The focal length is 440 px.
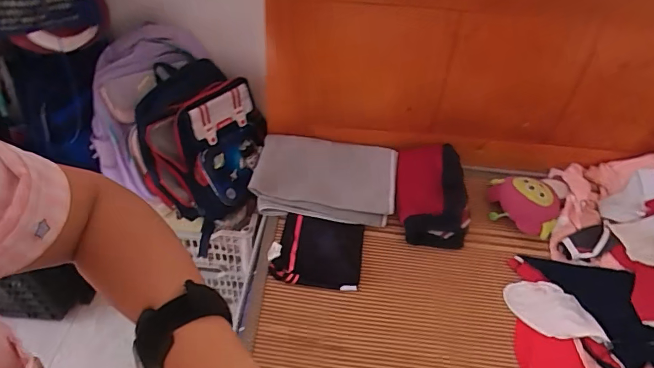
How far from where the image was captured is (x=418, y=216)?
1019mm

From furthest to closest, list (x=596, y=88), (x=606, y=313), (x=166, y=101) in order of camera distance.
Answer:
(x=166, y=101)
(x=596, y=88)
(x=606, y=313)

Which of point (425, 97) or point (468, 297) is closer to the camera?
point (468, 297)

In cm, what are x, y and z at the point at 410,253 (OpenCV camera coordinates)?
(19.2, 16.0, 101.1)

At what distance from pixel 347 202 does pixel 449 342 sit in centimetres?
38.5

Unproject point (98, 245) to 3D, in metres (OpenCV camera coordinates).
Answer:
(-0.157, 0.042, 0.298)

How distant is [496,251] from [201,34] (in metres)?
0.985

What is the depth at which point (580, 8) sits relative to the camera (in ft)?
2.963

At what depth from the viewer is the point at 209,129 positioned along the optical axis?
1.117 metres

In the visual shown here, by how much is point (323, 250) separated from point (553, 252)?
1.792 feet

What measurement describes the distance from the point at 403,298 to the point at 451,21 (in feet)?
1.972

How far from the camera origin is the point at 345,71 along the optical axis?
1.127m

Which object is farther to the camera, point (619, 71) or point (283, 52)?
point (283, 52)

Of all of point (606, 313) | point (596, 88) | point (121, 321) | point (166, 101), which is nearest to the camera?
point (606, 313)

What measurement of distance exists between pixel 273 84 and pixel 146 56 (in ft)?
1.143

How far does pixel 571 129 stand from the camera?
1108 mm

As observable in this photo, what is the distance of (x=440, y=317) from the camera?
92.1cm

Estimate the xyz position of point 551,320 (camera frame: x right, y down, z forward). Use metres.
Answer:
(0.460, 0.281, 0.905)

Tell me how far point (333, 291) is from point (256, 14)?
0.702 metres

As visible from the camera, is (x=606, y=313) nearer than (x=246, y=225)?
Yes

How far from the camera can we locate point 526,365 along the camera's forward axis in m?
0.859

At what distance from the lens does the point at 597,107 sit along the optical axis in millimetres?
1062

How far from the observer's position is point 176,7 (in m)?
1.203
